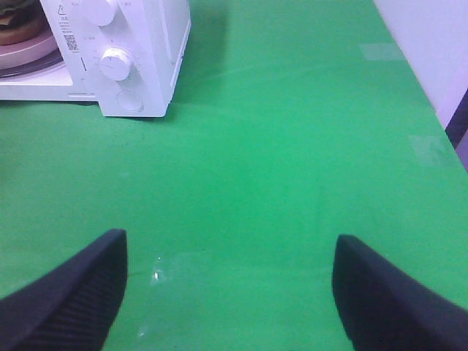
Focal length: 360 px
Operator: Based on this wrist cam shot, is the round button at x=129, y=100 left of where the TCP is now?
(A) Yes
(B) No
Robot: A
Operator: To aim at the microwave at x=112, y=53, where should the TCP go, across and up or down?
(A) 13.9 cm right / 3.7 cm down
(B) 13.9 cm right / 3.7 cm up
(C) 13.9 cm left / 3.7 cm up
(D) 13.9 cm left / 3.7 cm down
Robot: C
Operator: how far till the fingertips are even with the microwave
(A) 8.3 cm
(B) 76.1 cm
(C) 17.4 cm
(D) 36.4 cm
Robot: D
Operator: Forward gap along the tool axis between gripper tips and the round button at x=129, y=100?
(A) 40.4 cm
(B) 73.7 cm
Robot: A
